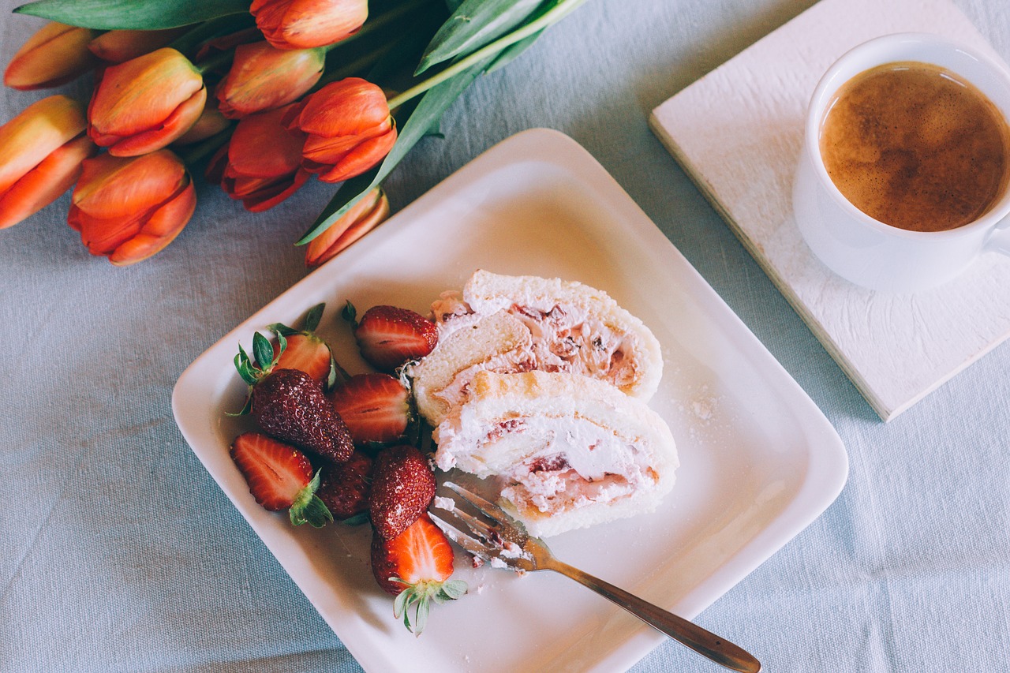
I need to know which is larger in reality, the cake slice at [533, 338] or the silver fork at [541, 558]. Answer: silver fork
How far is the cake slice at [533, 338] from me, looking through this camera? (Unit: centimeters) Just the number. Answer: 48.5
I'm curious how wide the orange tulip at [132, 204] is. (Unit: centimeters) Just the number. Answer: 4.3
distance from camera to the orange tulip at [132, 204]? (Unit: centimeters) Just the number. Answer: 48.2
Not the pixel distance, the real one: how far is the green tulip leaf at [400, 150] from the silver fork at [541, 558]? (Unit: centimeters) Just the number. Answer: 16.9
How far is the orange tulip at [132, 204] away from the cake slice at [533, 338]? (Unit: centimeters) Just the number. Answer: 16.7
